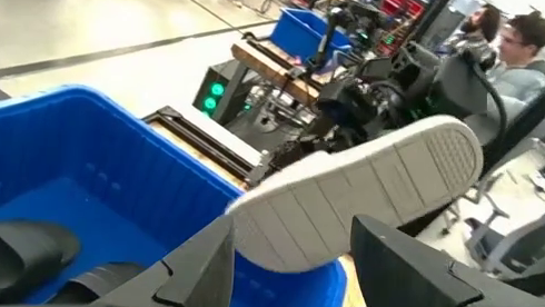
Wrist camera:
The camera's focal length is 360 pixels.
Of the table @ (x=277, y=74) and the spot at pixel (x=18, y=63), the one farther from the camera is the spot at pixel (x=18, y=63).
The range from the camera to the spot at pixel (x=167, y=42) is 3.6 m.
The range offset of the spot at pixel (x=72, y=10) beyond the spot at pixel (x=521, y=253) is 0.6 m.
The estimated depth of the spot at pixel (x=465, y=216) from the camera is 3.0 m.
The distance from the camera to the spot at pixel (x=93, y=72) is 2.6 m.
